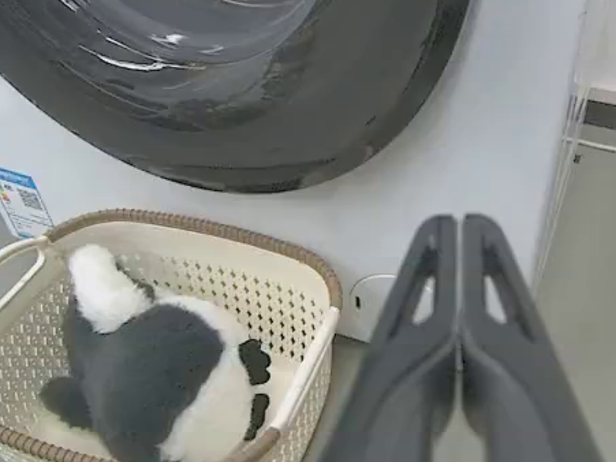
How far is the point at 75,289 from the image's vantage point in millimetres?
656

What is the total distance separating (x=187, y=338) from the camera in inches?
23.83

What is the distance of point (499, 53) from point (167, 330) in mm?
369

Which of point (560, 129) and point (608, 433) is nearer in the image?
point (560, 129)

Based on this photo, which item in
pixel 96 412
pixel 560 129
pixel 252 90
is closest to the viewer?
pixel 560 129

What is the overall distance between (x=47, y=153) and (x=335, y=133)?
370 mm

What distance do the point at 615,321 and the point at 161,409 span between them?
484mm

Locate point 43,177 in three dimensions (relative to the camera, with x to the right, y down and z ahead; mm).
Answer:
(-268, -57, 752)

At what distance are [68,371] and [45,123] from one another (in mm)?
241

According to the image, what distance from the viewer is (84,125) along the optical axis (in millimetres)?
594

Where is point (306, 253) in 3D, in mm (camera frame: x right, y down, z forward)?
(0, 20, 630)

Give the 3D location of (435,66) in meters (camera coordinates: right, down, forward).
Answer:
(0.076, -0.100, 0.395)

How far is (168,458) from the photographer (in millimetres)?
576

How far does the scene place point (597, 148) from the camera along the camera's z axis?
95.4cm

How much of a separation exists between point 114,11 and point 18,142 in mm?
224

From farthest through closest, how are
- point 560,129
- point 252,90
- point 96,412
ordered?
1. point 96,412
2. point 252,90
3. point 560,129

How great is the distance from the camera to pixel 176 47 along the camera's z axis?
55.8cm

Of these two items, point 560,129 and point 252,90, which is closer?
point 560,129

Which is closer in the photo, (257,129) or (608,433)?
(257,129)

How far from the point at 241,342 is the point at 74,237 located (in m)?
0.196

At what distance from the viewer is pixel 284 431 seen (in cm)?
50.3

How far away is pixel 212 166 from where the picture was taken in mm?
550

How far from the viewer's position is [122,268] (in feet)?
2.170
